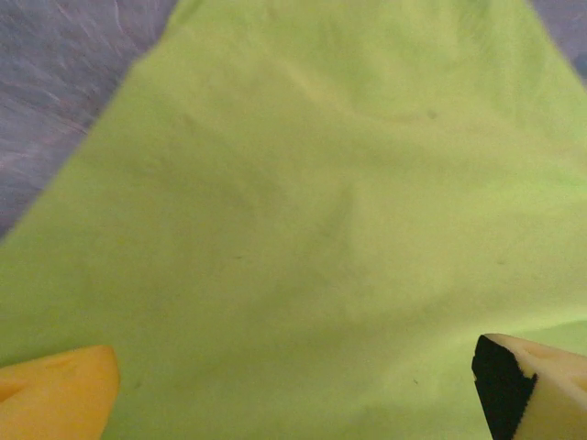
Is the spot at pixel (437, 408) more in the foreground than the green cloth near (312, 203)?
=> Nope.
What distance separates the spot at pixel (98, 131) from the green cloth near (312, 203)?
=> About 83 millimeters.
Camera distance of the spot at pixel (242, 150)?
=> About 137 millimeters from the camera.
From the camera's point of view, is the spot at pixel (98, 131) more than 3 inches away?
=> Yep.
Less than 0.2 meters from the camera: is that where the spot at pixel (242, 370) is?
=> Yep.
